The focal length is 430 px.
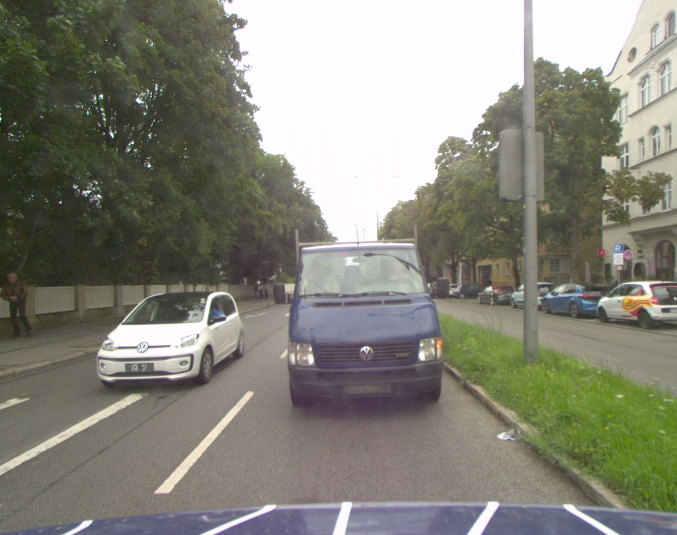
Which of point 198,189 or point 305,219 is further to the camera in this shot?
point 305,219

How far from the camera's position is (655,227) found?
26693 millimetres

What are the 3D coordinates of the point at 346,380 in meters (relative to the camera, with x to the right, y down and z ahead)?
(0.09, 1.25, 4.74)

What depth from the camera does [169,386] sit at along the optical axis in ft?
20.6

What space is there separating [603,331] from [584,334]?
1.53 m

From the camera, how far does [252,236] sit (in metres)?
34.0

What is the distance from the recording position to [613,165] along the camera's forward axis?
1257 inches

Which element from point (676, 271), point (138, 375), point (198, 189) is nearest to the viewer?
point (138, 375)

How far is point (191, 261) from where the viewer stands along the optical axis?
88.7 ft

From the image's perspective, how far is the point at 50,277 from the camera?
1675 cm

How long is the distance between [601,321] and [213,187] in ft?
56.9

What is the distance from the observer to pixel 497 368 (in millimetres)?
5663

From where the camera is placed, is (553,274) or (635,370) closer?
(635,370)

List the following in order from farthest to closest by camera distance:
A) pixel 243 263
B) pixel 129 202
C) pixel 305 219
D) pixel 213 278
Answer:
pixel 243 263 → pixel 305 219 → pixel 213 278 → pixel 129 202

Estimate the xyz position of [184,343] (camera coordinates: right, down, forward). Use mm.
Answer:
(-2358, 1180, 6654)

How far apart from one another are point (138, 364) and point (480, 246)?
29.6 metres

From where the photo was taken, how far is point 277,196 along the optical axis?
141 feet

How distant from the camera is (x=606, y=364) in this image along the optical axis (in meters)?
8.43

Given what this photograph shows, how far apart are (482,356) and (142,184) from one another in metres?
11.8

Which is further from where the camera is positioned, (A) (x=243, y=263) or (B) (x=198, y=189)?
(A) (x=243, y=263)

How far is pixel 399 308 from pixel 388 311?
0.20m

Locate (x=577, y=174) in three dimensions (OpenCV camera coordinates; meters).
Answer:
(12.97, -4.97, 23.38)

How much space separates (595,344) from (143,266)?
71.7 feet
